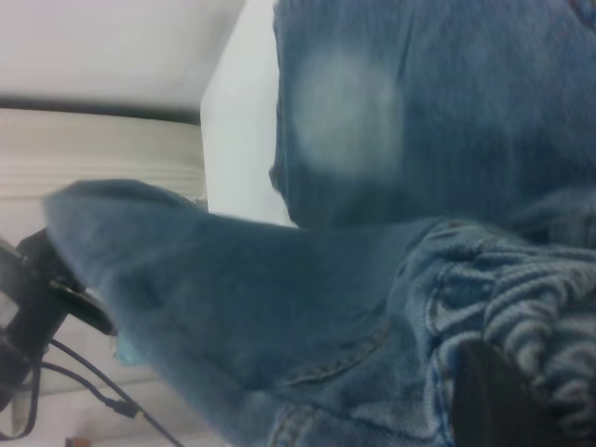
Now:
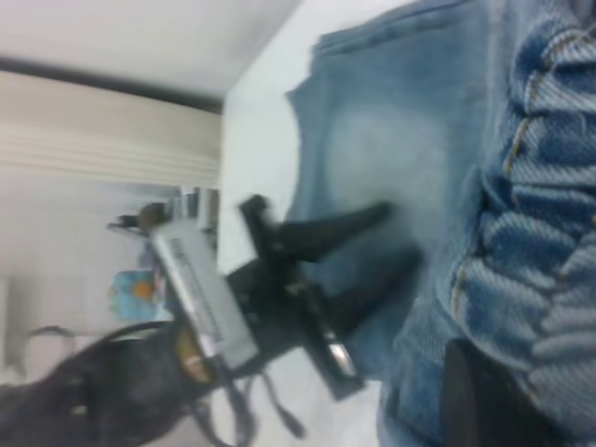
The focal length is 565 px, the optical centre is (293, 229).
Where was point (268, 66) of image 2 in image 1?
[232, 57]
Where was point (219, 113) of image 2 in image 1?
[198, 123]
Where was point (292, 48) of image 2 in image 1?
[251, 30]
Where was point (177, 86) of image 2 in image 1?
[151, 102]
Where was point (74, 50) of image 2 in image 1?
[50, 78]
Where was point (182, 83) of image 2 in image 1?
[155, 98]
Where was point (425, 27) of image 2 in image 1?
out of view
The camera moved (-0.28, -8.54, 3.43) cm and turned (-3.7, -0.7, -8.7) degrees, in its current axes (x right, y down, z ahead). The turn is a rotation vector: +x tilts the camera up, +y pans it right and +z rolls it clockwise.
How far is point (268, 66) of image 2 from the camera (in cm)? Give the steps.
Match in image 1: (232, 57)
Lens distortion: small
With the camera's turn undone = (232, 57) rotated by (3.7, 0.7, 8.7) degrees = (268, 10)
Shift in y = 10 − 66 = -56 px
Pixels from centre = 10 − 229 = -219 px
Depth = (focal length × move down − pixels from centre × move ahead) ÷ shift = (565 × (-8.54) − (-219) × 3.43) ÷ (-56) = (-4825.1 − (-751.17)) ÷ (-56) = -4073.93 ÷ (-56) = 72.7 cm
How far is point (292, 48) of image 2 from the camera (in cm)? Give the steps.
Match in image 1: (251, 30)
Lens distortion: small
With the camera's turn undone = (251, 30) rotated by (3.7, 0.7, 8.7) degrees = (291, -15)
Shift in y = -15 − 48 = -63 px
Pixels from centre = -15 − 229 = -244 px
Depth = (focal length × move down − pixels from centre × move ahead) ÷ shift = (565 × (-8.54) − (-244) × 3.43) ÷ (-63) = (-4825.1 − (-836.92)) ÷ (-63) = -3988.18 ÷ (-63) = 63.3 cm
